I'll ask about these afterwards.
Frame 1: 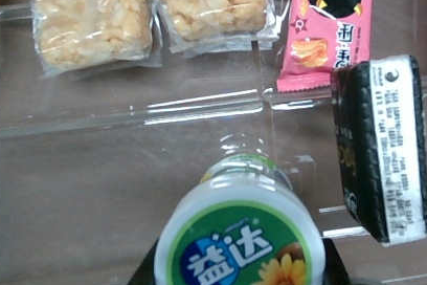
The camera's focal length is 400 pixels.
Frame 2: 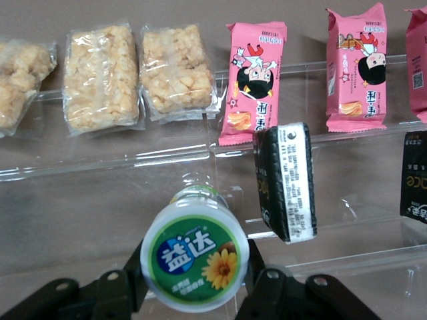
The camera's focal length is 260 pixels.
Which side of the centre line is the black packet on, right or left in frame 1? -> right
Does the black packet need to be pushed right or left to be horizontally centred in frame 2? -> left
